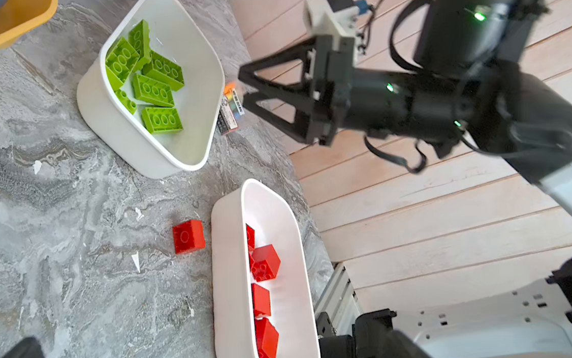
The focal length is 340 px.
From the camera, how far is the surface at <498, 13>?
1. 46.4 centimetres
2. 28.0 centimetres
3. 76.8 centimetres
2.
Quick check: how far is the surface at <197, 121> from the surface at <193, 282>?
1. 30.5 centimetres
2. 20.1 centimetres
2.
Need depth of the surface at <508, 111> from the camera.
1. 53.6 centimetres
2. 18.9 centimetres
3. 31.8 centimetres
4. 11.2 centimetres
3.
